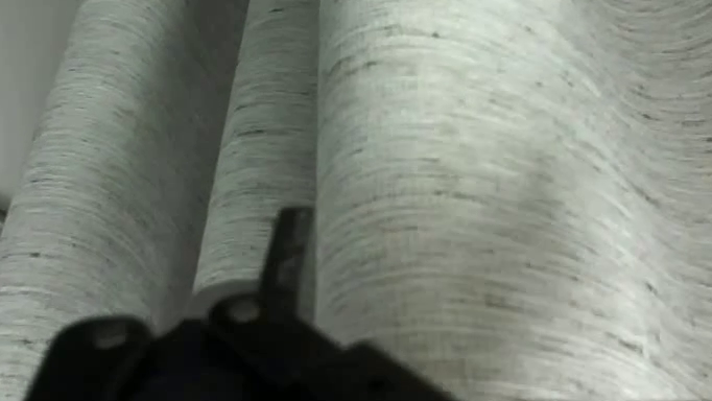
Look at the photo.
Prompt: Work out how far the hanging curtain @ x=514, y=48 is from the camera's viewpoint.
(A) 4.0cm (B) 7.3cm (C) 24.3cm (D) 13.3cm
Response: C

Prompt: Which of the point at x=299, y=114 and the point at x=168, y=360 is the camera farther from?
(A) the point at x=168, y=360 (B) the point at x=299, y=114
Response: B

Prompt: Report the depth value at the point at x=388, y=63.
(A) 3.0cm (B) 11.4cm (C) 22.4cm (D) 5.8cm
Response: C

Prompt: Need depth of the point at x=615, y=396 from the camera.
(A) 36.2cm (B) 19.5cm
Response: B

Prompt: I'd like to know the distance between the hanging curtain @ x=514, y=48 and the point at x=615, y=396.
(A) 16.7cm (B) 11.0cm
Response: B

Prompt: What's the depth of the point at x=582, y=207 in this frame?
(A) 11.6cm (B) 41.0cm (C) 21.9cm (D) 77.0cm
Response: C

